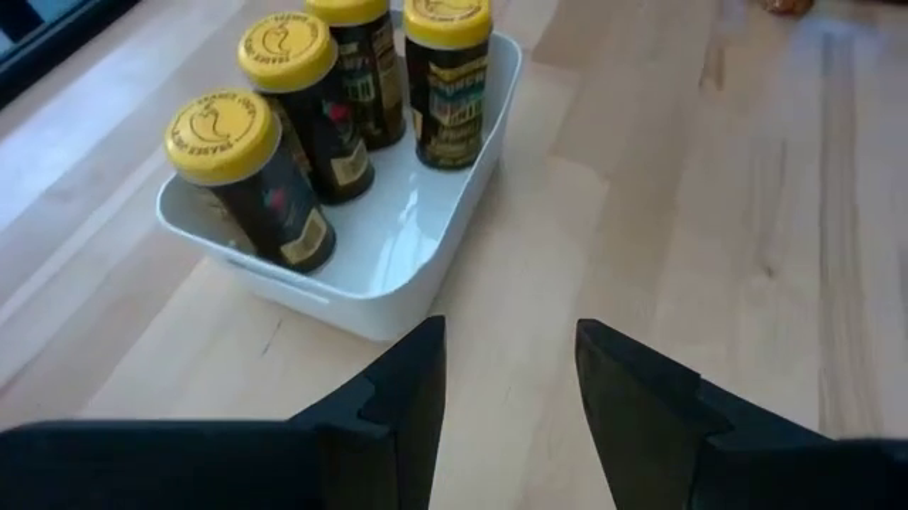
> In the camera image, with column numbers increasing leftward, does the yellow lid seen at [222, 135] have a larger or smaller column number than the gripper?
larger
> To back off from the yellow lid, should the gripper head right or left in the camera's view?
right
